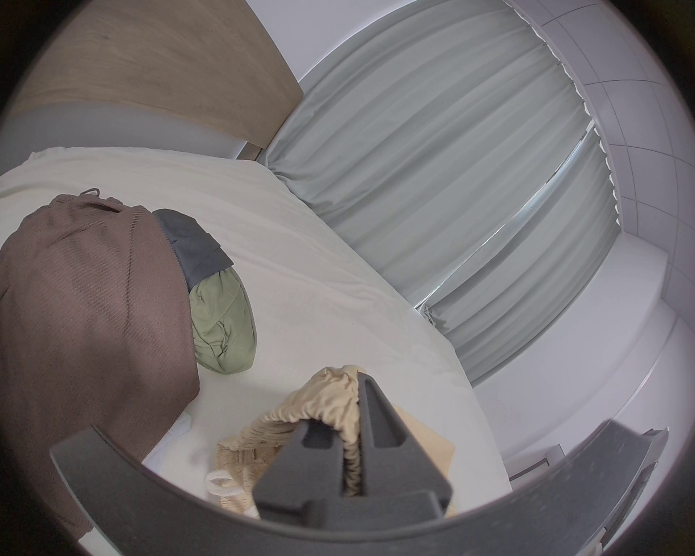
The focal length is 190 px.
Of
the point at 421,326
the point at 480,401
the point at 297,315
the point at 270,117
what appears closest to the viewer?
the point at 297,315

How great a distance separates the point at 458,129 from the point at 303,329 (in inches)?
50.83

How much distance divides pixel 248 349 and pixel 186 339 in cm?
7.8

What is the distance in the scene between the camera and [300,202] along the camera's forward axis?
99.0 cm

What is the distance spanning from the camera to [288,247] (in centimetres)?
52.0

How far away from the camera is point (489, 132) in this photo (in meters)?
0.779

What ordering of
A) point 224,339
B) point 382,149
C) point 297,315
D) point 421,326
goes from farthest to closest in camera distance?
point 421,326
point 382,149
point 297,315
point 224,339

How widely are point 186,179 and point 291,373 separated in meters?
0.507

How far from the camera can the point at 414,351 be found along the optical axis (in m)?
0.693

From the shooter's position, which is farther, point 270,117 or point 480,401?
point 480,401

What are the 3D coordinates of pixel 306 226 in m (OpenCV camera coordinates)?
(-0.176, -0.224, 0.778)

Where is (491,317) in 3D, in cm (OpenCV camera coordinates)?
(123.0, 33.3, 133.9)

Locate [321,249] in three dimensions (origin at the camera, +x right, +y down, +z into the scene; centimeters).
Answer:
(-9.9, -11.2, 72.6)

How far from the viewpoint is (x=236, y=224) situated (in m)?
0.401

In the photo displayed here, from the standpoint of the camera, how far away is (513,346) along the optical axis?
141.6cm

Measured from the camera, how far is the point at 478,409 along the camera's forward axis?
79.5 cm

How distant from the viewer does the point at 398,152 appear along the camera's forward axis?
2.958ft

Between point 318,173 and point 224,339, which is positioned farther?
point 318,173

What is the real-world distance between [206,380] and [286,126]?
3.841 ft

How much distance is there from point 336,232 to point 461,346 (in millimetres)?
1468

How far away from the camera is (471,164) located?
87.9 centimetres

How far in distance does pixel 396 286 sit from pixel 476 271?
0.594 m
